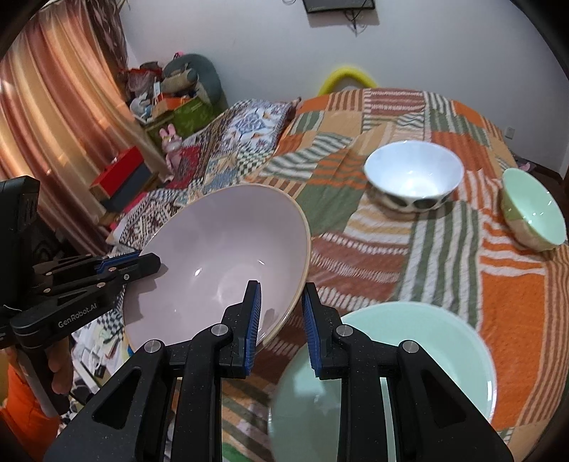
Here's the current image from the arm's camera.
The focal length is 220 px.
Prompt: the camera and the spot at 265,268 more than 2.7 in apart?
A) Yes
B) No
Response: A)

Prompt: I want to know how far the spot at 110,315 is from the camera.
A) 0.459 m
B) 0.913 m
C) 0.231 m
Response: A)

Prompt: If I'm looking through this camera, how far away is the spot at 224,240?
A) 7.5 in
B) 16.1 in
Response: A)

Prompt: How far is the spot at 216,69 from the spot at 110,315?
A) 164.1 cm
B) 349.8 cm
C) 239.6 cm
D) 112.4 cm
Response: A)

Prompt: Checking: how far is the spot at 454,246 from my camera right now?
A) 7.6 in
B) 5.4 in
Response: A)

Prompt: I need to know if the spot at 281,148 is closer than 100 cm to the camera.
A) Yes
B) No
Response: A)

